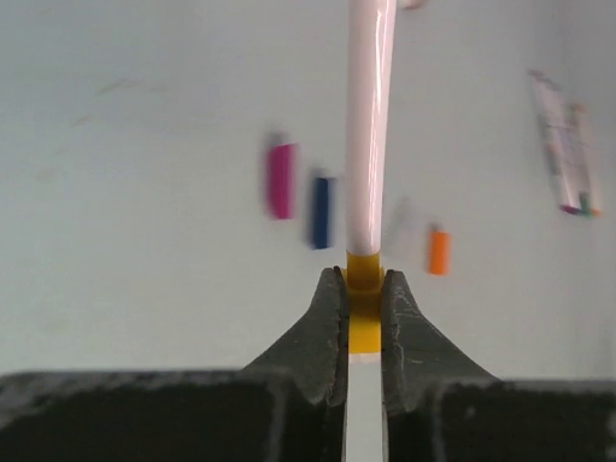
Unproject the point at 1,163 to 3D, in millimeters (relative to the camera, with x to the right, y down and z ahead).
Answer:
(-121, -27, 224)

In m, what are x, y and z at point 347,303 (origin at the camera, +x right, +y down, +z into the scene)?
(0.009, 0.016, 0.114)

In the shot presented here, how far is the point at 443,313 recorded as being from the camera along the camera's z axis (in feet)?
1.217

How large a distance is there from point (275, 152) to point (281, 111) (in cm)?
2.6

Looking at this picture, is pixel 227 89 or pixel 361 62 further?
pixel 227 89

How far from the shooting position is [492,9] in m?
0.404

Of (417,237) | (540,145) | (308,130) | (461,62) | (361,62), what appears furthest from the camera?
(540,145)

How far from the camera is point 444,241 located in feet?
1.181

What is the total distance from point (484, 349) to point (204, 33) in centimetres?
30.3

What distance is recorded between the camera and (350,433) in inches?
2.16

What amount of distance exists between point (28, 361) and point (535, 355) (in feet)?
1.264

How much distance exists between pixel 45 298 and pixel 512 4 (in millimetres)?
409

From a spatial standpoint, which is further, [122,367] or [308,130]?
[308,130]

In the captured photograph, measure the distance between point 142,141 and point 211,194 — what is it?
41 millimetres

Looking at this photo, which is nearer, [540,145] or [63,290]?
[63,290]

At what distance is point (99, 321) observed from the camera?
0.802 feet

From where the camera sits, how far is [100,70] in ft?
0.798

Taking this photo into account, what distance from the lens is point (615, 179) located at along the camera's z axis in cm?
52.9

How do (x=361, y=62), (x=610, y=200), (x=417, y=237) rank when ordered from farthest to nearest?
(x=610, y=200), (x=417, y=237), (x=361, y=62)

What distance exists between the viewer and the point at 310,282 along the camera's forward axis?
307 millimetres

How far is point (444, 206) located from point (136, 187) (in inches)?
8.46

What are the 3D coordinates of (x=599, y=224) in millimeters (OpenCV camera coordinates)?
(306, -6, 507)

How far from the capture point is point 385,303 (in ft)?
0.376
